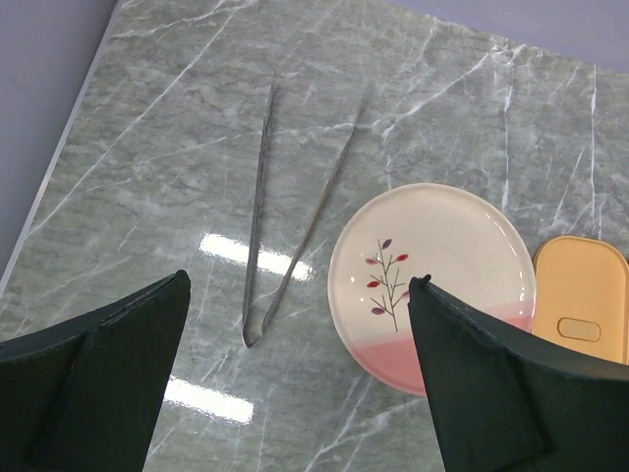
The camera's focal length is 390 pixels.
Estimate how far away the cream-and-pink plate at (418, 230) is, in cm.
39.8
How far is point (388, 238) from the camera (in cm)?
39.0
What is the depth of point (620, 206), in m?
0.415
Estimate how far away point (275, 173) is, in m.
0.402
